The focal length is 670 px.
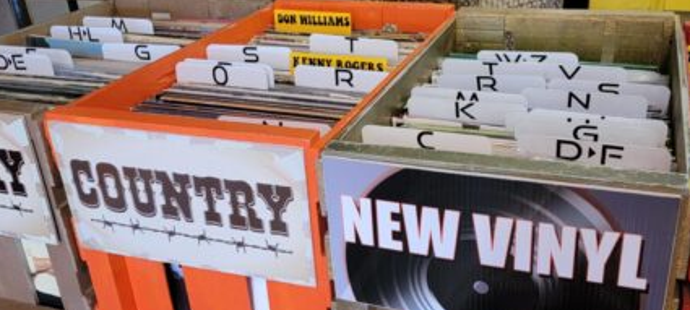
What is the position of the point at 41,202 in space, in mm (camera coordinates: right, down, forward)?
(-409, 63, 920)

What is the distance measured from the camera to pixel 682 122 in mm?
739

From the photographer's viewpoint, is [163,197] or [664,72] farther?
[664,72]

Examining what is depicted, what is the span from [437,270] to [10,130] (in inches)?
22.7

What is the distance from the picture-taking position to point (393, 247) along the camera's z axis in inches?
29.3

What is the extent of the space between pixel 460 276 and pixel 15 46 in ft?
3.04

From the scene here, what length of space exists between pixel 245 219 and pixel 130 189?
0.16 m

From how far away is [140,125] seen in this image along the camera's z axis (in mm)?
808

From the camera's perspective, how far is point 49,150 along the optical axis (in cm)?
89

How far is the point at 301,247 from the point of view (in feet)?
2.62

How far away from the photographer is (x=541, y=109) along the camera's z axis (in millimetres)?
859

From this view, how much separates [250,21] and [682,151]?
82 cm

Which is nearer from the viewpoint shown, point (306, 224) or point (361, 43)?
point (306, 224)

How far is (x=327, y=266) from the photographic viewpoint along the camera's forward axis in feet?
2.64

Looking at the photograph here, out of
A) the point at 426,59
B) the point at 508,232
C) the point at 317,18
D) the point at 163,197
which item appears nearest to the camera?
the point at 508,232

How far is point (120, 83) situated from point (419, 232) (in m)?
0.50

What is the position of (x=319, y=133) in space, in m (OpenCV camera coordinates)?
(-0.03, -0.02, 0.76)

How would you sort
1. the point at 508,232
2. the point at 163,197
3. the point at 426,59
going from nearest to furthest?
the point at 508,232 < the point at 163,197 < the point at 426,59

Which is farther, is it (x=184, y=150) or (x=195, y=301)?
(x=195, y=301)

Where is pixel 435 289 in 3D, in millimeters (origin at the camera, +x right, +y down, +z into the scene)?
(102, 150, 748)

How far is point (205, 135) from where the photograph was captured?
0.78 metres

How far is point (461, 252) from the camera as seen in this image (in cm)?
71

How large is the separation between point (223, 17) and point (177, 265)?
0.61 meters
